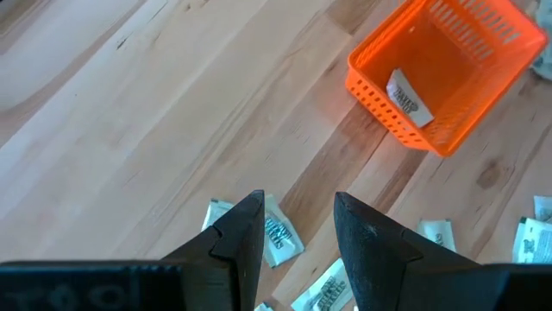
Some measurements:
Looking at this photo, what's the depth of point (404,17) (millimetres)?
255 mm
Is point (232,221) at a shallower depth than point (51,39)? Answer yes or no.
Yes
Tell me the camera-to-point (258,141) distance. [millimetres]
266 mm
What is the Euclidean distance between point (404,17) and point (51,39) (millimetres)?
328 mm
